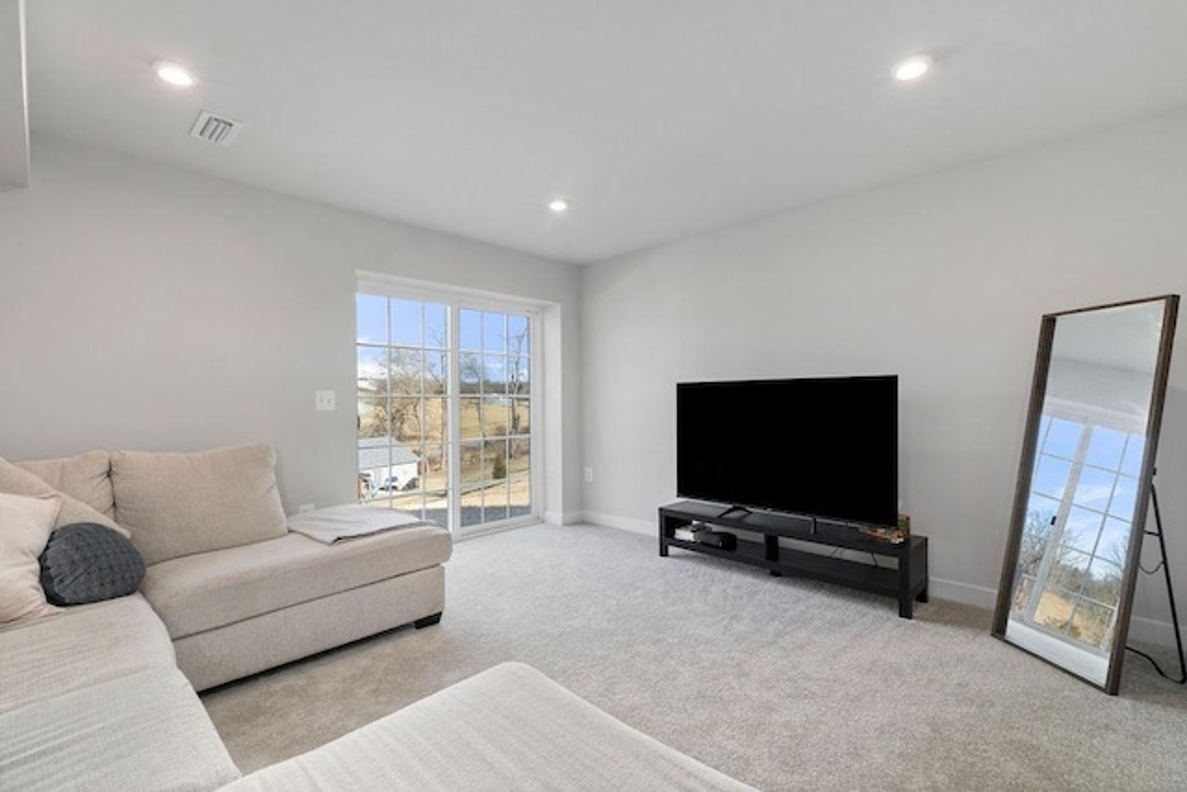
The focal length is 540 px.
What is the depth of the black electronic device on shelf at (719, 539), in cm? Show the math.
Endpoints: (696, 536), (737, 543)
Real size ≈ 27.1 cm
Apparent size = √((737 - 696)² + (543 - 536)²) = 42 px
Depth = focal length · real size / apparent size = 540 · 27.1 / 42 = 348.4 cm
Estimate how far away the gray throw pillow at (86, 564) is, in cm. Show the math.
Endpoints: (40, 564), (145, 564)
Real size ≈ 37.3 cm
Apparent size = 145 - 40 = 105 px
Depth = focal length · real size / apparent size = 540 · 37.3 / 105 = 191.8 cm
